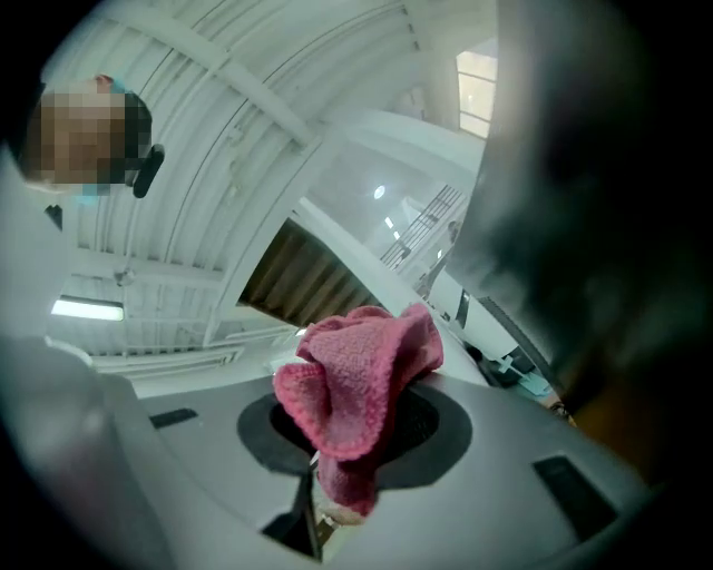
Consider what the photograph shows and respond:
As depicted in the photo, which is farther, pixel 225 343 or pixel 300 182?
pixel 225 343

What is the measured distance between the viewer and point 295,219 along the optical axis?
179.2 centimetres

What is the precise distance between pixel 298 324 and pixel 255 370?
1.40m

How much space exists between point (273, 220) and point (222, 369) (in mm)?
2596

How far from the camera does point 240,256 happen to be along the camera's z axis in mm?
1510

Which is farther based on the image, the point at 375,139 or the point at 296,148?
the point at 296,148

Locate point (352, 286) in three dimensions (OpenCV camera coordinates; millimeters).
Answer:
(-31, 79, 2442)

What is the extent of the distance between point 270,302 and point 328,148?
6.635 feet

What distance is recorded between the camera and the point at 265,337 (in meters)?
2.76

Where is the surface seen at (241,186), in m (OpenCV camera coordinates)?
(-1.060, -0.887, 1.277)

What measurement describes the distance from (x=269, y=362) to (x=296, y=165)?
11.120 feet

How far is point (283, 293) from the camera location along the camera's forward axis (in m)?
2.25

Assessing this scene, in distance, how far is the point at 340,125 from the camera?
1171 mm

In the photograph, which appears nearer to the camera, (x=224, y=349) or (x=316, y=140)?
(x=316, y=140)

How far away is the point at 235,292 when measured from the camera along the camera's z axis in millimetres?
1748

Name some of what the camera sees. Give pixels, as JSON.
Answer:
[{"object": "dark fridge", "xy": [602, 167]}, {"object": "pink cloth", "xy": [362, 384]}]

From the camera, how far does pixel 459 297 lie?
1.12 m

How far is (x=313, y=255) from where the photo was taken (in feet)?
7.01
